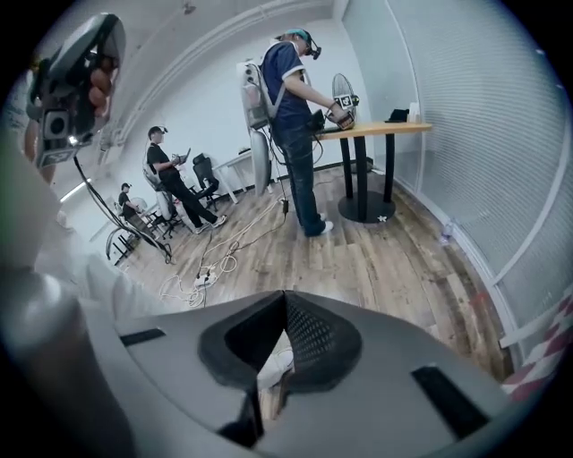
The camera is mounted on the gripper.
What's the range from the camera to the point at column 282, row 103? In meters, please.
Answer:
0.57 meters from the camera.
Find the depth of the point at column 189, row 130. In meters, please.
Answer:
Roughly 2.02 meters.
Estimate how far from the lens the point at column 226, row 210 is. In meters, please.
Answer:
The camera is 2.20 meters from the point at column 226, row 210.
